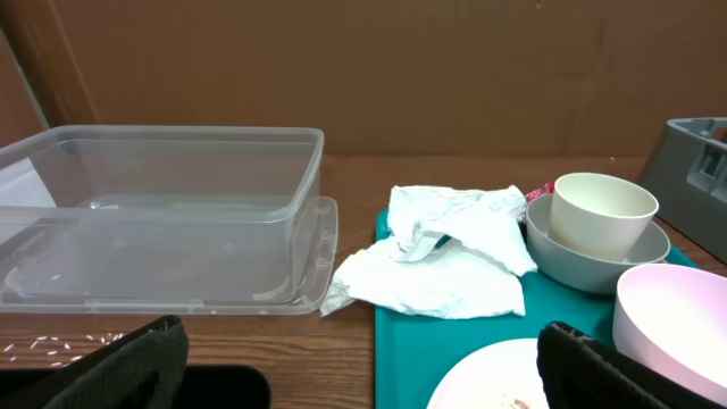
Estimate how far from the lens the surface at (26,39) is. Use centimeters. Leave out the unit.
54
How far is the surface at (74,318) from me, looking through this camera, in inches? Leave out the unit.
12
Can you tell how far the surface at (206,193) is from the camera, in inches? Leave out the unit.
18
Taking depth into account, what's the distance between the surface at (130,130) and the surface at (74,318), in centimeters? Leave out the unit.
22
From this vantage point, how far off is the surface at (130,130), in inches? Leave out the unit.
17
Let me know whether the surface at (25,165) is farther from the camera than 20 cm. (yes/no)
yes
